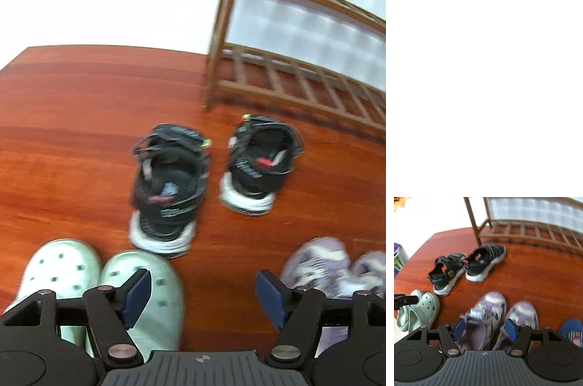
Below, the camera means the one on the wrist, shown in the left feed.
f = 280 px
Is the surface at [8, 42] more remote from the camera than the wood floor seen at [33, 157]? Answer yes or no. yes
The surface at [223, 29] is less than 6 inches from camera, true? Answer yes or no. no
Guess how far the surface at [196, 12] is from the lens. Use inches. I'd estimate 21.6 inches.
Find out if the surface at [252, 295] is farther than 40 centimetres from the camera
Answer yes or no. no
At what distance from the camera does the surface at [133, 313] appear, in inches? 4.1 inches from the camera.
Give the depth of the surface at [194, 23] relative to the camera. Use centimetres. About 56.9 centimetres from the camera.
